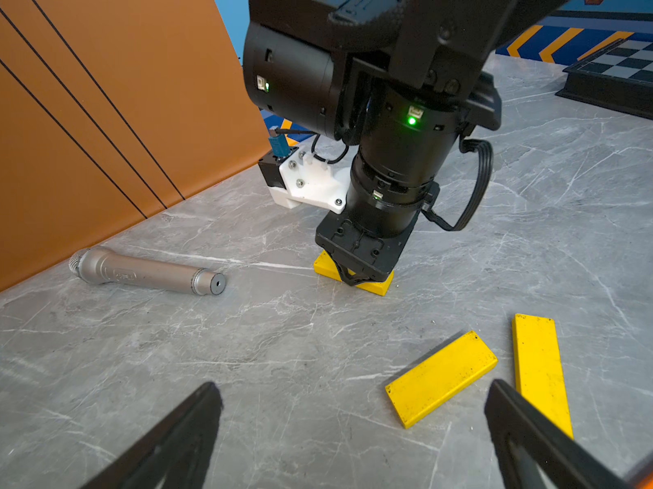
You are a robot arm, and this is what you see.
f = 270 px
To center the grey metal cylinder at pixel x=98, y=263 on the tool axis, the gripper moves 34.1 centimetres to the left and 10.4 centimetres down.
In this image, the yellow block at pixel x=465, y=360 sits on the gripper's right.
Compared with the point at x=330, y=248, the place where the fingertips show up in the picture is lower.
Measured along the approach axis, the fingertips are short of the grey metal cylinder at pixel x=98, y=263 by 25.0 centimetres.
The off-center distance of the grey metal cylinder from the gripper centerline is 34.1 centimetres to the left.
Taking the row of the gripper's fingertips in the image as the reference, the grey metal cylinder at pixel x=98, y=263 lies above it.
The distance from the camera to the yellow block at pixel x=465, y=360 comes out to 22.7 centimetres.
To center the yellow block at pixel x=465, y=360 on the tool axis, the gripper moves 9.1 centimetres to the right and 9.9 centimetres down.
